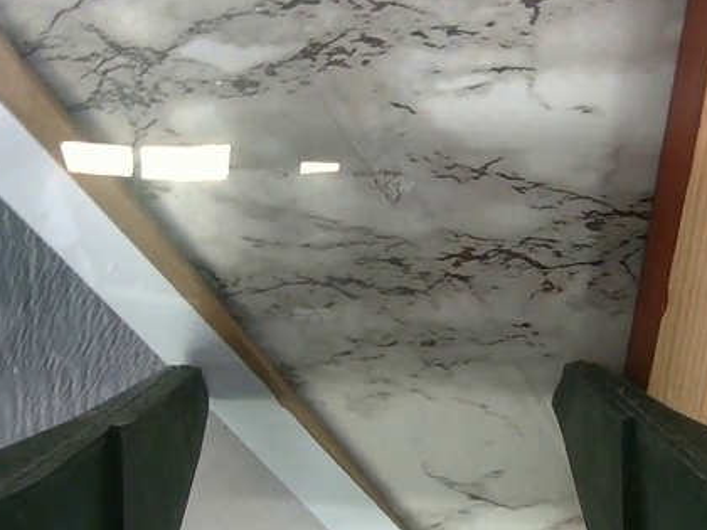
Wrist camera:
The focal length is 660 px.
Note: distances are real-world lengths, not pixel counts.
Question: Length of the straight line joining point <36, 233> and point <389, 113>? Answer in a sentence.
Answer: The segment joining point <36, 233> and point <389, 113> has a length of 3.3 inches.

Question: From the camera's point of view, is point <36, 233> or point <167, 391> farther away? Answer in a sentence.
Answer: In terms of distance to the camera, between point <167, 391> and point <36, 233> the larger belongs to point <36, 233>.

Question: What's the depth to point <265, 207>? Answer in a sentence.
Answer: The distance from the camera to point <265, 207> is 5.5 inches.

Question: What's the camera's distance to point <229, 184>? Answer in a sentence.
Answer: Point <229, 184> has a depth from the camera of 5.4 inches.

